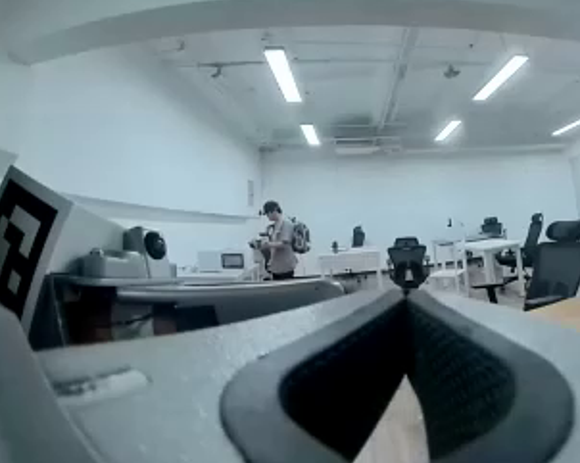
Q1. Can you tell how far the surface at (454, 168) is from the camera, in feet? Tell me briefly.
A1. That's 16.3 ft.

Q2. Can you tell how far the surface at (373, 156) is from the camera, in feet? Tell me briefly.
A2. That's 17.6 ft.

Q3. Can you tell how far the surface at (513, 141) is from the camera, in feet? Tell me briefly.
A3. That's 14.1 ft.

